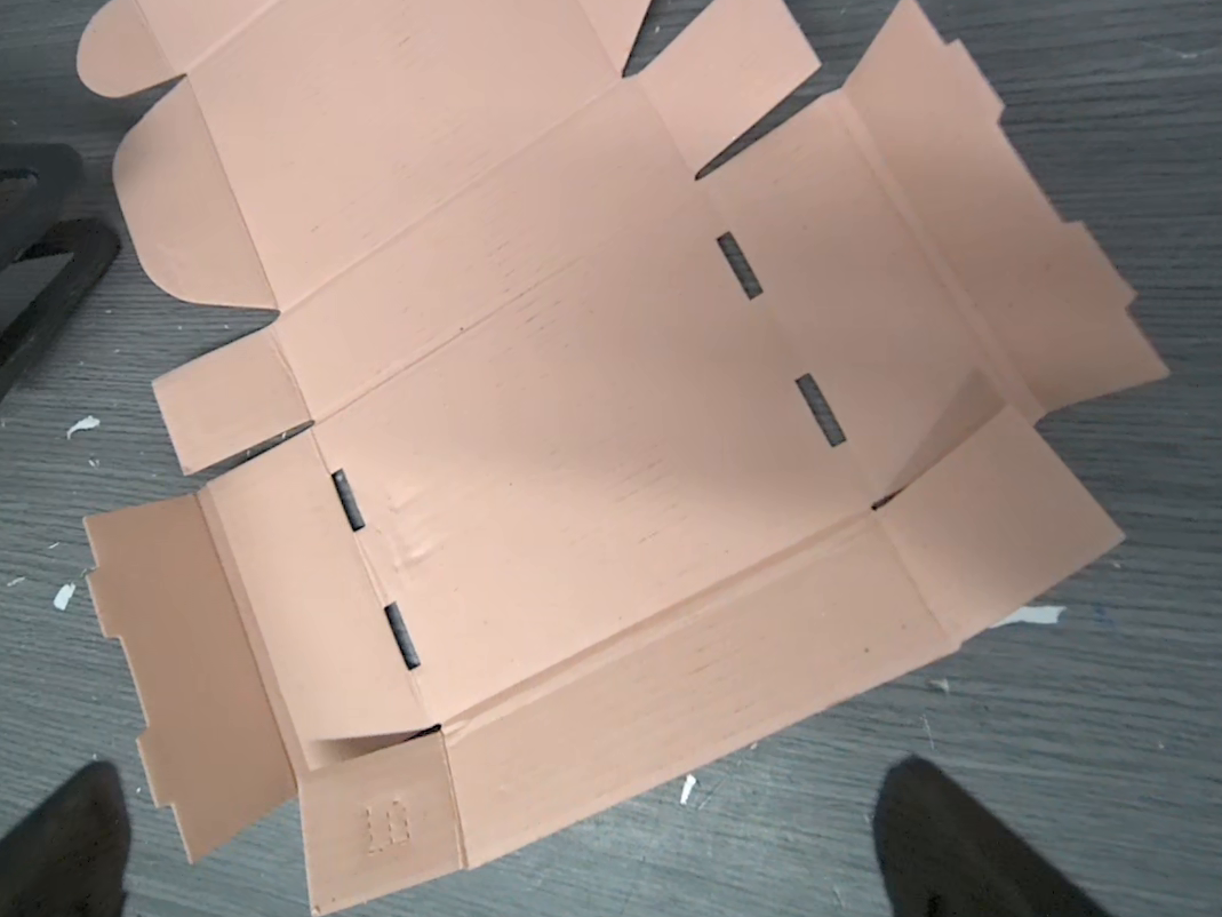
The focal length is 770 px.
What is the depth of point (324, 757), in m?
0.24
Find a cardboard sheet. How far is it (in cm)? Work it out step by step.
Position in the image: (668, 479)
Edges: (96, 604), (929, 25)
Apparent size = sqrt((929 - 96)^2 + (604 - 25)^2) = 1014 px
Actual size ≈ 27.7 cm
Depth = focal length * actual size / apparent size = 770 * 27.7 / 1014 = 21.0 cm
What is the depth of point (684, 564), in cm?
22.3
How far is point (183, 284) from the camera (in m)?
0.28
